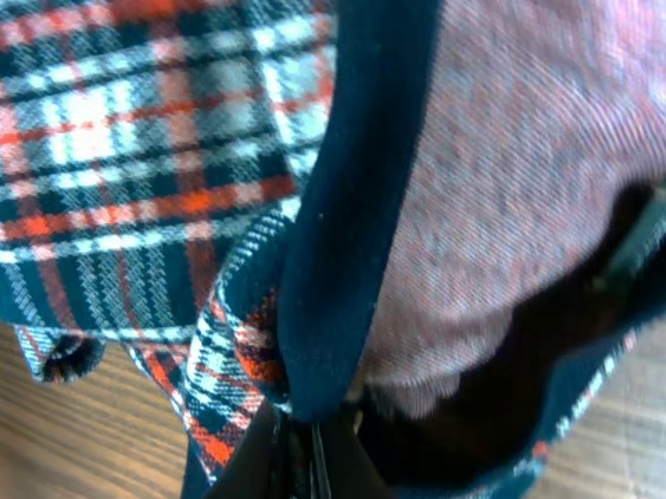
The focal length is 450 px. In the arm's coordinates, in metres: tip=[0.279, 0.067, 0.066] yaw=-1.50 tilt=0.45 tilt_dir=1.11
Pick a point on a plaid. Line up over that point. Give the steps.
Plaid: at (95, 129)
Going straight down, the gripper lands at: (374, 325)
Offset right in the picture ≈ -0.090 m
Offset up in the picture ≈ 0.061 m
Picture right, in the arm's axes = (cos(yaw), sin(yaw)) = (cos(-1.50), sin(-1.50)) = (0.071, -0.997)
Picture up, in the arm's axes = (-sin(yaw), cos(yaw)) = (0.997, 0.071)
Move = offset right * picture right + offset up * picture up = -0.090 * (0.071, -0.997) + 0.061 * (0.997, 0.071) = (0.054, 0.094) m
Target = tip + move = (0.279, 0.067) + (0.054, 0.094) = (0.333, 0.161) m
Length of the move = sqrt(0.054^2 + 0.094^2) = 0.108 m
Lined up already (within 0.02 m)? 0.108 >= 0.02, so no
